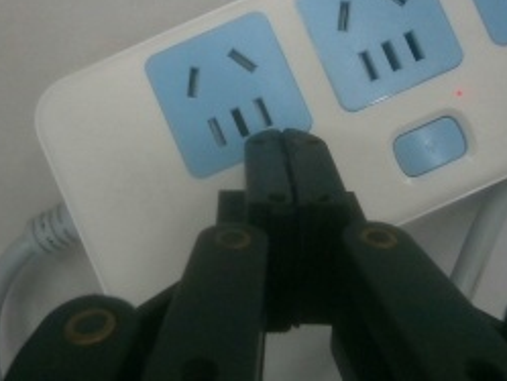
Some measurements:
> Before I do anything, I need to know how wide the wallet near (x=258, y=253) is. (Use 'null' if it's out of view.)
null
